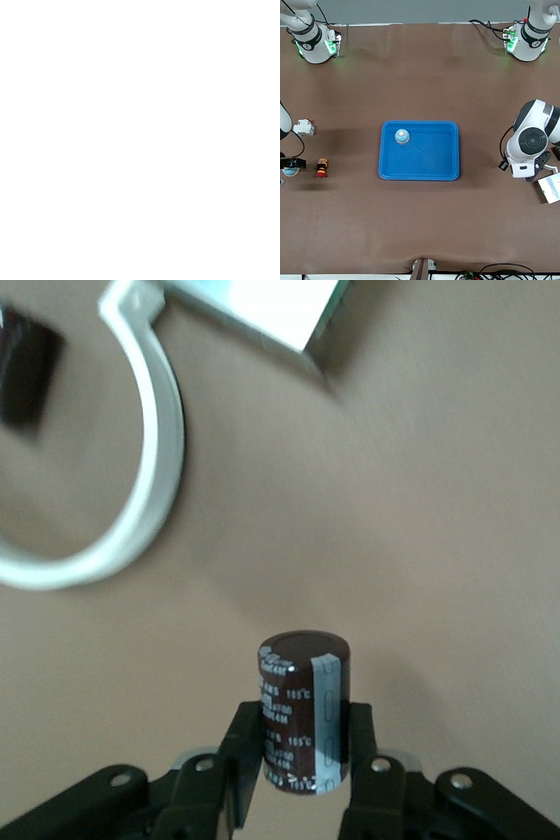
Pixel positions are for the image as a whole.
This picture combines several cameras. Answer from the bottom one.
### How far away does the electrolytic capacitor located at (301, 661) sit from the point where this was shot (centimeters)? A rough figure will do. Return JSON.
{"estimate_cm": 14}

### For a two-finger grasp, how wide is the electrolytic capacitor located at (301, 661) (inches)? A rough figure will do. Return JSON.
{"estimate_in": 1}

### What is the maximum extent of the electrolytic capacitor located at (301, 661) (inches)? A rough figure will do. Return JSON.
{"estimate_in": 2}

